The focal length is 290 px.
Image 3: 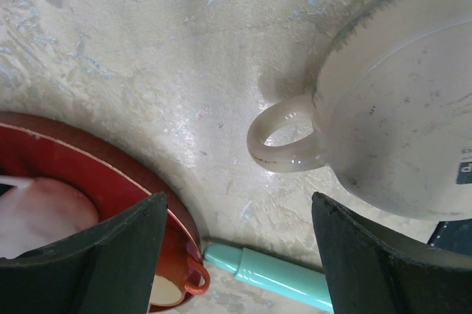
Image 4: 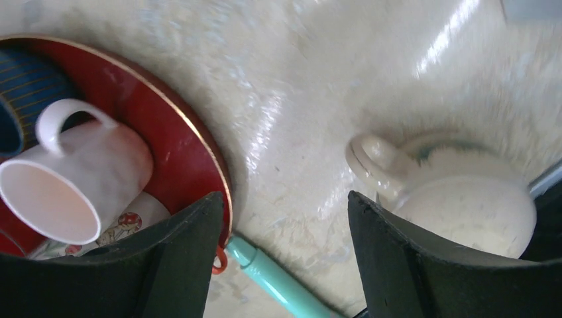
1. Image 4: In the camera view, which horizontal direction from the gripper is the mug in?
left
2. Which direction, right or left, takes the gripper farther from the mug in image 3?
right
